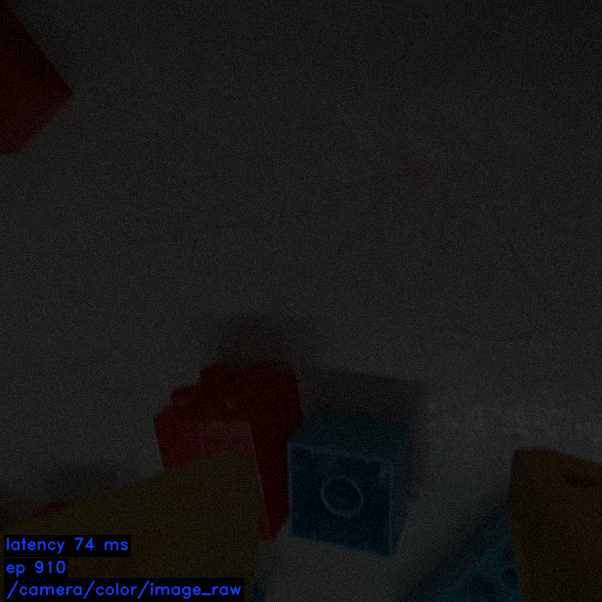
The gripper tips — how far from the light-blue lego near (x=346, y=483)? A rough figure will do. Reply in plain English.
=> Something like 11 centimetres.
